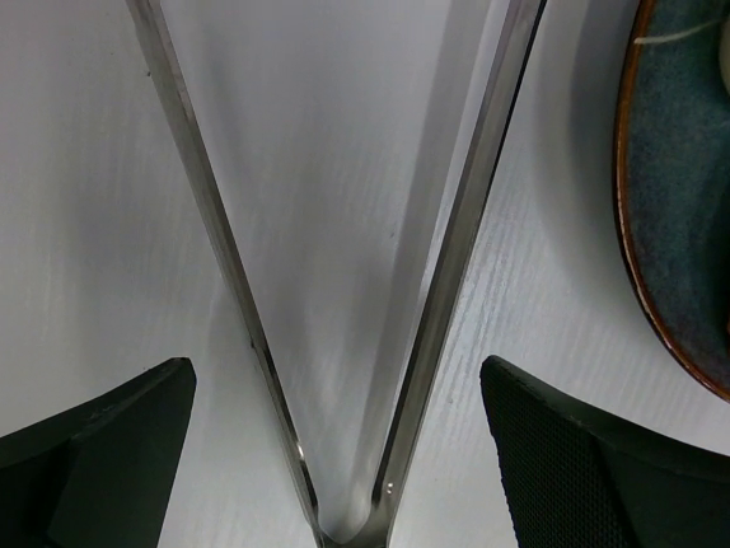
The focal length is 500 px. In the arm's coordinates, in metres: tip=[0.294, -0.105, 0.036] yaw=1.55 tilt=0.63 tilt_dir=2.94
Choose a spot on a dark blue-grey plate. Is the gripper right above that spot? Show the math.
Dark blue-grey plate: at (672, 140)
Where the gripper would land: (325, 347)
Offset right in the picture ≈ 0.102 m
Offset up in the picture ≈ 0.066 m
Picture right, in the arm's axes = (cos(yaw), sin(yaw)) = (cos(1.55), sin(1.55)) = (0.021, 1.000)
Picture up, in the arm's axes = (-sin(yaw), cos(yaw)) = (-1.000, 0.021)
Move = offset right * picture right + offset up * picture up = 0.102 * (0.021, 1.000) + 0.066 * (-1.000, 0.021) = (-0.064, 0.103) m
Target = tip + move = (0.294, -0.105) + (-0.064, 0.103) = (0.230, -0.002) m
Distance to move = sqrt((-0.064)^2 + 0.103^2) = 0.121 m
Lined up (within 0.02 m)? 0.121 >= 0.02, so no
